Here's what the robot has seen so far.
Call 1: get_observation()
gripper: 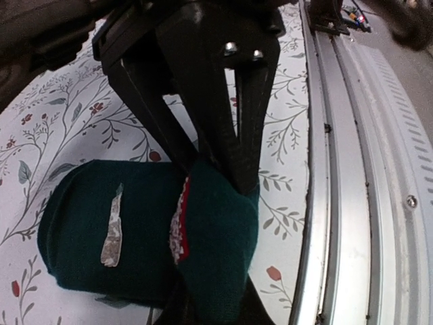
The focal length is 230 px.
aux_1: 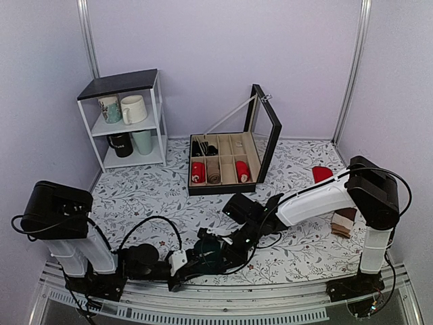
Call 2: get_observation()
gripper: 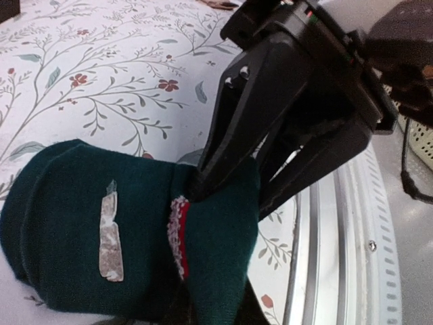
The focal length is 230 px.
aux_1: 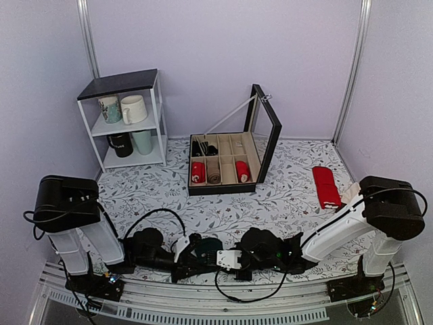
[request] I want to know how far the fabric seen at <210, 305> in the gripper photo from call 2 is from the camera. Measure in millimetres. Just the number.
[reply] 61
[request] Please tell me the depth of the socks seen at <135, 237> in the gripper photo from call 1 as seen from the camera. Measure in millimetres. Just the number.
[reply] 109
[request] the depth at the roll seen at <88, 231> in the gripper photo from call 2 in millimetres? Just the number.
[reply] 88
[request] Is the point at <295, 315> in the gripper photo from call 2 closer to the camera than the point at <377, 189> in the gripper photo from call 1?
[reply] yes
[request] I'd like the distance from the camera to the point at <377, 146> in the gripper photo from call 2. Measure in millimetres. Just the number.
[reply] 267
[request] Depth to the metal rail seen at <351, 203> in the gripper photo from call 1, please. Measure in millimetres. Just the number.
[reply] 125
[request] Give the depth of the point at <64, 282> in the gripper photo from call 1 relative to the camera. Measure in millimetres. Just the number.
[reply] 93
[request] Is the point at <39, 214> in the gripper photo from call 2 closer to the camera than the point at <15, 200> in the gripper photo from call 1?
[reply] yes
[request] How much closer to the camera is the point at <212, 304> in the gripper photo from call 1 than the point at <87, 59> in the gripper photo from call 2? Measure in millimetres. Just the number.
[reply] 104
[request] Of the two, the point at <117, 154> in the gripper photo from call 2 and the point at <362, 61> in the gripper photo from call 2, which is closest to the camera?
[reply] point at <362, 61> in the gripper photo from call 2
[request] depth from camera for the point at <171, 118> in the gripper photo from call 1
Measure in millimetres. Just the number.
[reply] 105
